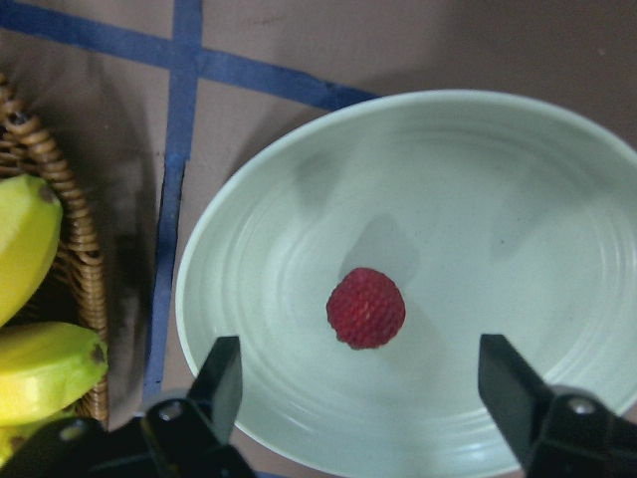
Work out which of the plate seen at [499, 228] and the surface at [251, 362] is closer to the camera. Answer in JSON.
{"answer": "plate seen at [499, 228]"}
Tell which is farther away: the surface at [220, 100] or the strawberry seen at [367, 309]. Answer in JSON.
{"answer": "strawberry seen at [367, 309]"}
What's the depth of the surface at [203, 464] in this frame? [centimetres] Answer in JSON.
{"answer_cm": 7.9}
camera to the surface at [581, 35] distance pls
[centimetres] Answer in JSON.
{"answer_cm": 14.7}
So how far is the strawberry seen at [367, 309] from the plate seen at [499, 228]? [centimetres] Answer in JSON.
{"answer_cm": 6.1}
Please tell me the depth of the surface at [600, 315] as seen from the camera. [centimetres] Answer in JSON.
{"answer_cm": 19.1}
